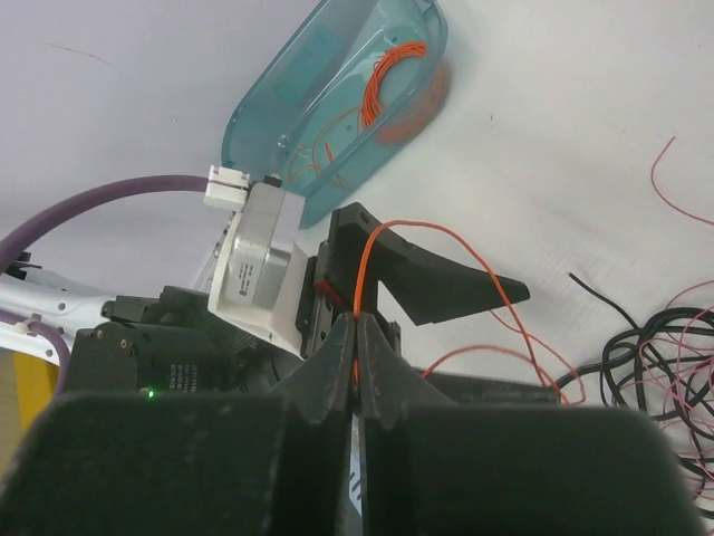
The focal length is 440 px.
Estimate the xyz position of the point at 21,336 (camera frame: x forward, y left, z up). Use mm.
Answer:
(305, 239, -45)

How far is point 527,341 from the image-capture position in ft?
1.304

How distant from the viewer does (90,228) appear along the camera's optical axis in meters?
0.649

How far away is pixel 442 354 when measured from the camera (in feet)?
1.504

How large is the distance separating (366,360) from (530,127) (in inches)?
16.59

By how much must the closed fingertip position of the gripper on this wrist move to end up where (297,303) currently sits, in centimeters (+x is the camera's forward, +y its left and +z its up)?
(6.2, 2.8, 0.3)

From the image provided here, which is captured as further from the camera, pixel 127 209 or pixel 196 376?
pixel 127 209

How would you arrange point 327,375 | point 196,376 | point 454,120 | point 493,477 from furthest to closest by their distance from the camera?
point 454,120
point 196,376
point 327,375
point 493,477

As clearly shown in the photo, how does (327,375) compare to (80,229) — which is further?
(80,229)

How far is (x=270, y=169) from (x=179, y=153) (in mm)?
140

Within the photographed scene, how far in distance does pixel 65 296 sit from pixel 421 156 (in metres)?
0.394

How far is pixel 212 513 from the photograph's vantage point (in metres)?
0.029

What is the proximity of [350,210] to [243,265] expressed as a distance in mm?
93

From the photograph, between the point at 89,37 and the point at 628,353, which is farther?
the point at 89,37

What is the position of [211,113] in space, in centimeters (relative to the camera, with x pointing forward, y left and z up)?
(65.7, 22.3, 24.3)

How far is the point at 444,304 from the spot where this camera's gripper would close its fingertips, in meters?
0.144

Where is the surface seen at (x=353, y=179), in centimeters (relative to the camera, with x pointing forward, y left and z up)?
(56.0, 0.7, 12.1)

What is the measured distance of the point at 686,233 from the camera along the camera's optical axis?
341 millimetres

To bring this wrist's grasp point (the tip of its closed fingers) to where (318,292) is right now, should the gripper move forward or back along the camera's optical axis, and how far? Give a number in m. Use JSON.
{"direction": "forward", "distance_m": 0.072}

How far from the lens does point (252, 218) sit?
177 mm

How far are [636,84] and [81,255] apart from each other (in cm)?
74.2

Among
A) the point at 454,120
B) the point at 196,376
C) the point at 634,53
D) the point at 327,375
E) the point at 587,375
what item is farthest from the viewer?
the point at 454,120

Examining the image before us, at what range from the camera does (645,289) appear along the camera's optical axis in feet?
1.155

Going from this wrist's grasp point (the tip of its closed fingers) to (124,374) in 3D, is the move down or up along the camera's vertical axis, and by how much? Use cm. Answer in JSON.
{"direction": "down", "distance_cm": 2.8}

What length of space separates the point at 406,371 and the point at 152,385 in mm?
150

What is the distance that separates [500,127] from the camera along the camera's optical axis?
46.6cm

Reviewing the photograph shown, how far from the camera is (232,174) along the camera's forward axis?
18.4 centimetres
